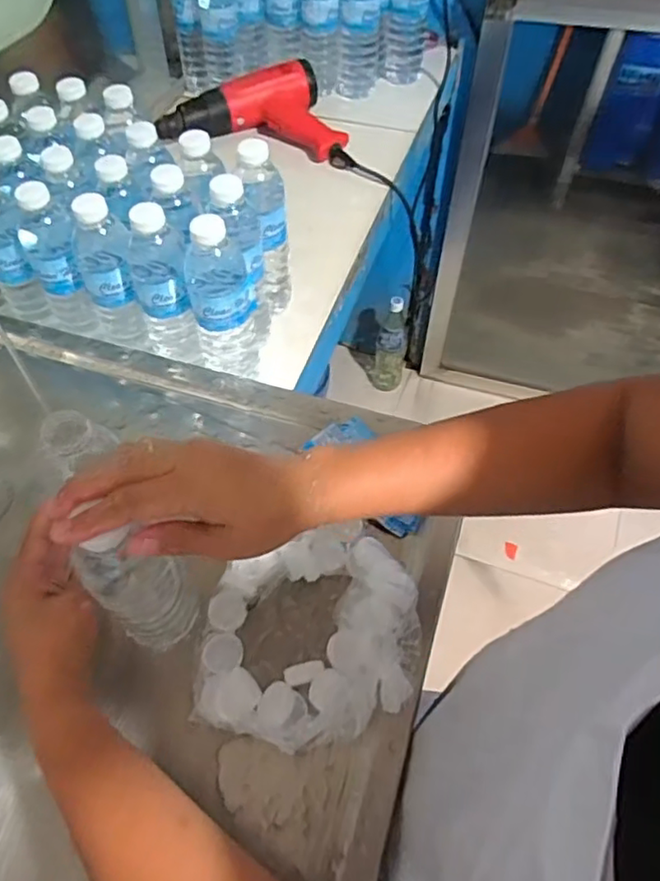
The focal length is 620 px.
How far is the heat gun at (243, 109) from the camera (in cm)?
98.3
